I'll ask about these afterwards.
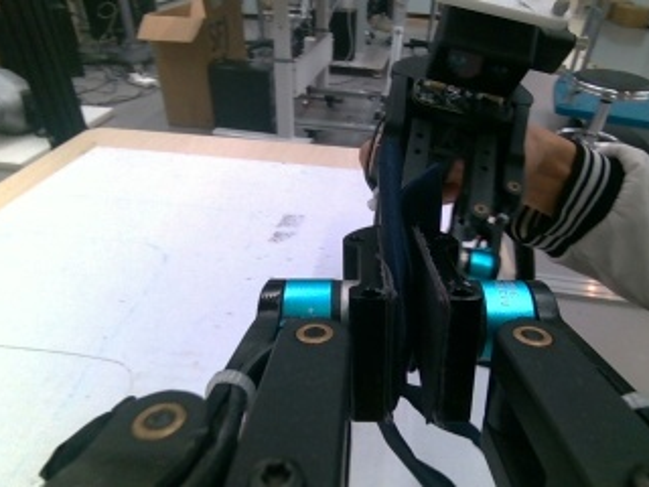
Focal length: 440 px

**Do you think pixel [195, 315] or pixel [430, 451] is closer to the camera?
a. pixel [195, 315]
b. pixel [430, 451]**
b

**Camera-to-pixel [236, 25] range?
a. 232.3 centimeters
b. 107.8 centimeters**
a

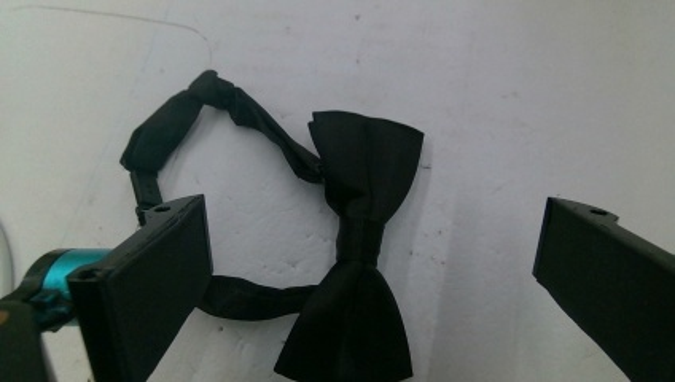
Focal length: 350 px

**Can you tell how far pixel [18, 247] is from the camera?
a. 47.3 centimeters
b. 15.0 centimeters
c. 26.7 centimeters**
b

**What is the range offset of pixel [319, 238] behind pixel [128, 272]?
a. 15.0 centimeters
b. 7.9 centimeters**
b

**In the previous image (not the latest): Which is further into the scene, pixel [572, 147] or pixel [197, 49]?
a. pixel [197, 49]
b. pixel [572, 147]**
a

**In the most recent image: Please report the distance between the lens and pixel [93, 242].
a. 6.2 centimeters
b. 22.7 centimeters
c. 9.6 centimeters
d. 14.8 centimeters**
d

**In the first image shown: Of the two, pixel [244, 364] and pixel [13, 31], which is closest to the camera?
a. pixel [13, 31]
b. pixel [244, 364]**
b

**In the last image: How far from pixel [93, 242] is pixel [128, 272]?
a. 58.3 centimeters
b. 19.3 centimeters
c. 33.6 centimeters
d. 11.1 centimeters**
d

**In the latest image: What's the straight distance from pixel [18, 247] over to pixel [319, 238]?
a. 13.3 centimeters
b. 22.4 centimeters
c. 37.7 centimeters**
a

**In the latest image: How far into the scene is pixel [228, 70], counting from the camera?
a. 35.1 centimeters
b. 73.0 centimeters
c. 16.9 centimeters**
c

